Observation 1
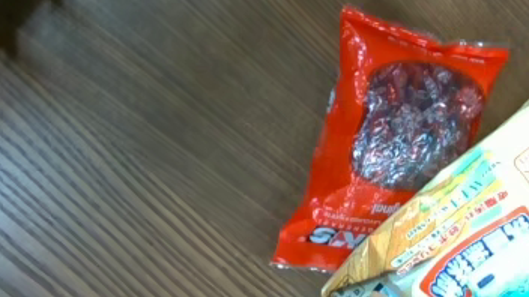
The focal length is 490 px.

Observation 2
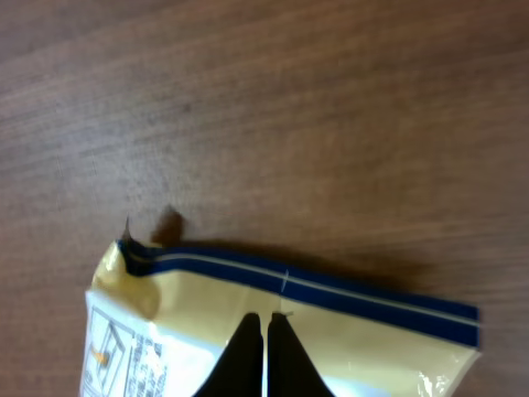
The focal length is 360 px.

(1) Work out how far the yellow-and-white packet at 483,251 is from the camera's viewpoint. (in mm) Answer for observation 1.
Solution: It's 274 mm away.
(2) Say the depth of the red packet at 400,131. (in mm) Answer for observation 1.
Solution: Roughly 267 mm from the viewpoint.
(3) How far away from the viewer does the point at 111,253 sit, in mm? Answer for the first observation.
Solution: Close to 314 mm.
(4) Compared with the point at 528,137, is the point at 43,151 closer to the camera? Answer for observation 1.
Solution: No.
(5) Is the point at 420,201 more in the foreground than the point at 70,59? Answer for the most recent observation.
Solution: Yes.
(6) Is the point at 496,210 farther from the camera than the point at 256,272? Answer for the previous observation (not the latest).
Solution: No.
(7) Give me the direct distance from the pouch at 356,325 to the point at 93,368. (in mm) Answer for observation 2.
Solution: My estimate is 113 mm.
